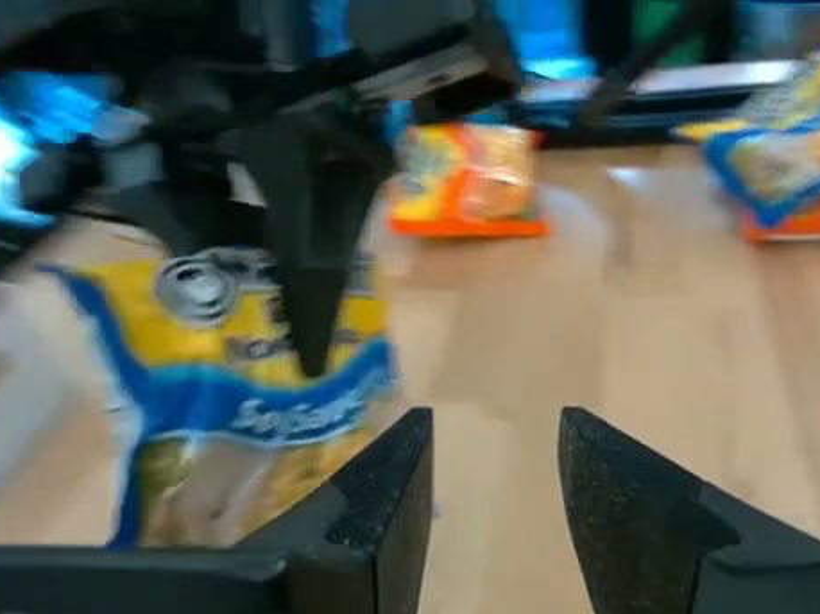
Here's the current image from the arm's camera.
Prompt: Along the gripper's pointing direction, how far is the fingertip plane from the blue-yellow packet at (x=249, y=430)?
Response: ~5.2 cm

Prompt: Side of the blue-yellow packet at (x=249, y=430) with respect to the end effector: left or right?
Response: Left

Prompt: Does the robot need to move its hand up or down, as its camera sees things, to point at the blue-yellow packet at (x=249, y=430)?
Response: Down

